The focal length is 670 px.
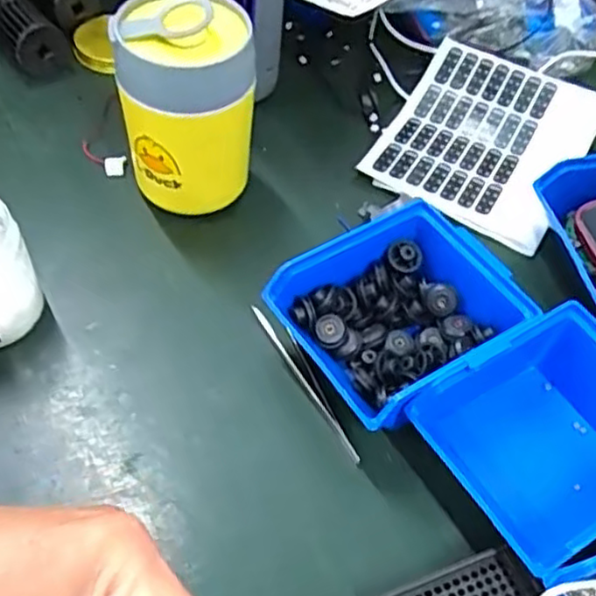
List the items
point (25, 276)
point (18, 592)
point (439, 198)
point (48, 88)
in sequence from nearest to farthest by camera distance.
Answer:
point (18, 592) → point (25, 276) → point (439, 198) → point (48, 88)

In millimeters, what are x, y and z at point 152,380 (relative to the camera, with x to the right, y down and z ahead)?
(-98, 57, 449)

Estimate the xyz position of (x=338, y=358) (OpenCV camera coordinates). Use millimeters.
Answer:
(27, 42, 451)

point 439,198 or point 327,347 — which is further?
point 439,198

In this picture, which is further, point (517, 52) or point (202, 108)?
point (517, 52)

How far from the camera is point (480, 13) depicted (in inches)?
26.21

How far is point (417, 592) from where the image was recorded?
0.351 metres

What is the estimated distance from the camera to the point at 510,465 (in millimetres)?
426

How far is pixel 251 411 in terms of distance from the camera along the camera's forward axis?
17.24 inches

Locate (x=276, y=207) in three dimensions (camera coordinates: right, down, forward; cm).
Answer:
(-1.8, -7.2, 57.0)

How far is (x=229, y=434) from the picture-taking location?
426mm

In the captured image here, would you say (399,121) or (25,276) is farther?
(399,121)

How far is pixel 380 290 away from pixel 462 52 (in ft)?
1.006

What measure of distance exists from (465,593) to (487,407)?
13.2 centimetres

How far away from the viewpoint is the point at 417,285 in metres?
0.477

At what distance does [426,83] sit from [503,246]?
0.653ft

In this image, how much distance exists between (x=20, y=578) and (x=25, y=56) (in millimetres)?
529

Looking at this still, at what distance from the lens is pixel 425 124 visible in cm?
62.3

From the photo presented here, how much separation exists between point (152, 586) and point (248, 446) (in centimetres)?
21.2

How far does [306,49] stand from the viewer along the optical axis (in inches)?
27.70

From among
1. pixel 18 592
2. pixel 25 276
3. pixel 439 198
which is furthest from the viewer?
pixel 439 198

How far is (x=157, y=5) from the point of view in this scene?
469 mm

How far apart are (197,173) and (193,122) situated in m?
0.044
